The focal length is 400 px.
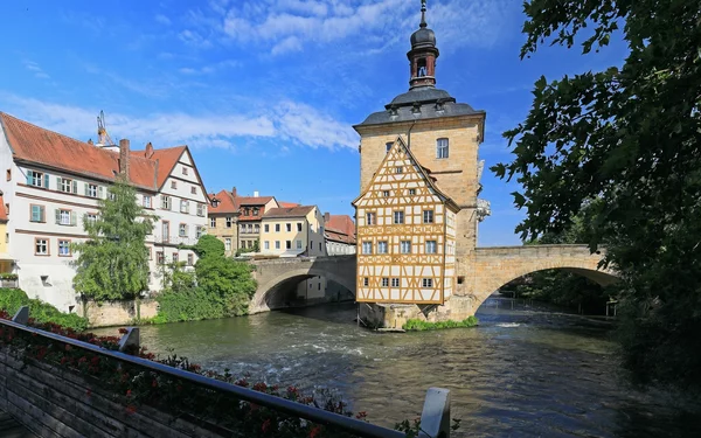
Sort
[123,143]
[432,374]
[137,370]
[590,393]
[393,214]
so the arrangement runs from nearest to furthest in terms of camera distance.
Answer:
[137,370] → [590,393] → [432,374] → [393,214] → [123,143]

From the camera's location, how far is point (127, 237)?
23359 millimetres

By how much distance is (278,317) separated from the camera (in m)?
29.7

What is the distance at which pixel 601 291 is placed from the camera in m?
30.3

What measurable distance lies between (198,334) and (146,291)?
608 centimetres

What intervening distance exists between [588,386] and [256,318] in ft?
71.2

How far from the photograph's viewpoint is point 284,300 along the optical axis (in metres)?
36.6

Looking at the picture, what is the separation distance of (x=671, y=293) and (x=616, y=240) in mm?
8319

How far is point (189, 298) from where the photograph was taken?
27.5 m

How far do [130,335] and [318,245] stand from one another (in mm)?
38265

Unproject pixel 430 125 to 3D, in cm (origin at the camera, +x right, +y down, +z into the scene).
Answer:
(509, -595, 2572)

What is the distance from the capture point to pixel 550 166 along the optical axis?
3.55 metres

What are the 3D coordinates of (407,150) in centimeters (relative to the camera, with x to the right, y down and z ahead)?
(314, -382, 2241)

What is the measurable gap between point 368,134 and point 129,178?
650 inches

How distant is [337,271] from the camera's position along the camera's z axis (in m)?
27.7

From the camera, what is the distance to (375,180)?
2331cm

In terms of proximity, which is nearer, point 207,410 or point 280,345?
point 207,410

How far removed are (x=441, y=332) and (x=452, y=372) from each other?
315 inches

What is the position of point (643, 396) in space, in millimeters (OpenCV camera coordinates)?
(8073, 4899, 11148)

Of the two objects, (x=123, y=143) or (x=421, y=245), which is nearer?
(x=421, y=245)

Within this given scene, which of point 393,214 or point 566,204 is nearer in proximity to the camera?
point 566,204

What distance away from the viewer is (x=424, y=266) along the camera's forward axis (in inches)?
871

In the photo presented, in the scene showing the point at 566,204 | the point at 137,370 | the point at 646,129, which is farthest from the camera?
the point at 137,370
